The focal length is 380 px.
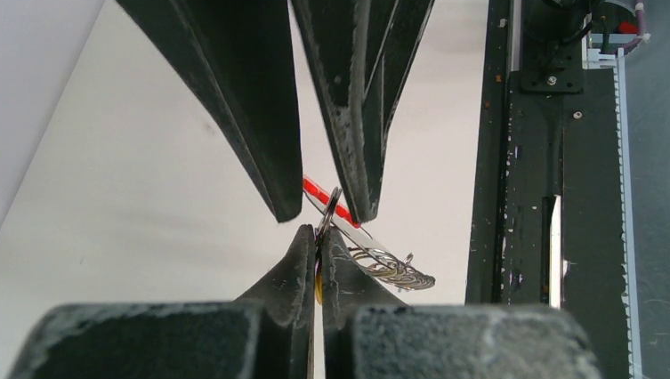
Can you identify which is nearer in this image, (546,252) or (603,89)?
(546,252)

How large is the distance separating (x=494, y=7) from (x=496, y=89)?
0.442 ft

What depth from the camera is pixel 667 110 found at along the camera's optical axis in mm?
449

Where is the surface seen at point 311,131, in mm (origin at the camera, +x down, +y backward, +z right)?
(-82, -538, -33)

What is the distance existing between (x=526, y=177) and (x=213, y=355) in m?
0.486

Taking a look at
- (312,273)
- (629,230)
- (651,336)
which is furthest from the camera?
(629,230)

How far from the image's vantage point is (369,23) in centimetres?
8.5

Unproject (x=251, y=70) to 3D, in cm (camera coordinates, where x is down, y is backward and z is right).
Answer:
(-3.0, -9.6, -2.1)

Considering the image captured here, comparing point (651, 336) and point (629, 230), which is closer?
point (651, 336)

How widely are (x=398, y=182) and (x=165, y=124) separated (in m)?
0.375

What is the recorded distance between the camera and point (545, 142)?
0.464 m

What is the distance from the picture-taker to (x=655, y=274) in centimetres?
39.7

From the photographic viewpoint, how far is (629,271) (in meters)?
0.402

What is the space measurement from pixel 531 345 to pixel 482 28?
1.940ft

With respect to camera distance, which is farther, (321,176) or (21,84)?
(21,84)

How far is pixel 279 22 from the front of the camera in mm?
106

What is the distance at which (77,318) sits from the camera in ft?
0.107

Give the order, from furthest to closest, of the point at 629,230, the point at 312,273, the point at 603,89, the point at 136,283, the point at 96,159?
the point at 96,159, the point at 136,283, the point at 603,89, the point at 629,230, the point at 312,273

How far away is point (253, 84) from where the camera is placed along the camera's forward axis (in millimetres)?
97

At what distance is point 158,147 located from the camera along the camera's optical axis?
0.581 meters

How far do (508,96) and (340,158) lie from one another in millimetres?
471

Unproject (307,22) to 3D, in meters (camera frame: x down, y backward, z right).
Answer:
(-0.033, -0.076, -0.006)

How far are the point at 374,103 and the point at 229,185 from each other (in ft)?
1.520
